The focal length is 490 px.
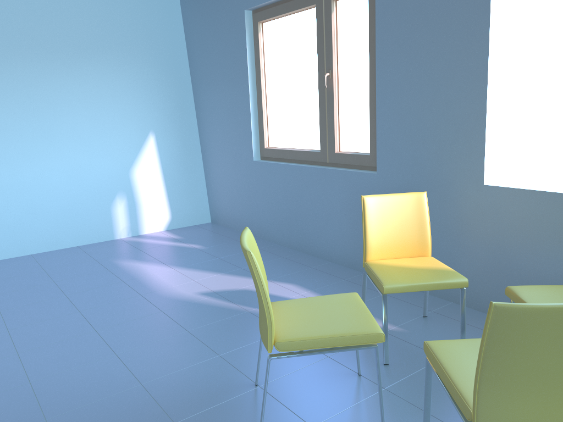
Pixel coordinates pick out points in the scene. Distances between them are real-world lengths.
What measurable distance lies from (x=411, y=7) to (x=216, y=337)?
212 centimetres

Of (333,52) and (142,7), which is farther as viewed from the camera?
(142,7)

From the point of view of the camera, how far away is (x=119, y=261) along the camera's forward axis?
398 centimetres

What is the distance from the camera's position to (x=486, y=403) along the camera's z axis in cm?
122

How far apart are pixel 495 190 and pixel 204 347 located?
169cm

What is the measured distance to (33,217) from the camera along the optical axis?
4.27 metres

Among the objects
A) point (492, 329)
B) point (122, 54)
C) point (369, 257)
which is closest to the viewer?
point (492, 329)

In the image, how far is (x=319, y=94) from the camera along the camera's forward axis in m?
3.58

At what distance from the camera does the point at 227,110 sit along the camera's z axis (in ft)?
15.0

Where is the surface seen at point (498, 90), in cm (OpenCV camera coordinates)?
(113, -62, 253)

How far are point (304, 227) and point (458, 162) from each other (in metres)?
1.51

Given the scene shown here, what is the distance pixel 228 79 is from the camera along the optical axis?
176 inches

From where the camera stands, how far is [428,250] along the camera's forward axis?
2.52m

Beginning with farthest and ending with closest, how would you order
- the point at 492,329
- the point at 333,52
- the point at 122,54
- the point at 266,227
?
the point at 122,54 → the point at 266,227 → the point at 333,52 → the point at 492,329

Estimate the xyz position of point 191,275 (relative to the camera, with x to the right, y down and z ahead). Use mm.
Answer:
(-655, 467, 3555)

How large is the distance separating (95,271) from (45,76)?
6.03 feet

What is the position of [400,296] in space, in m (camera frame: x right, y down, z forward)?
(0.73, 0.52, 2.97)

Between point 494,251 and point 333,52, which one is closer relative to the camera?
point 494,251

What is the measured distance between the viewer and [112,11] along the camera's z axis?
461 cm

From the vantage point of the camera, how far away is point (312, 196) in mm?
3749

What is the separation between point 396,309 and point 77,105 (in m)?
3.37

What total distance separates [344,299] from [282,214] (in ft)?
7.11

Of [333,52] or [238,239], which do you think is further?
[238,239]
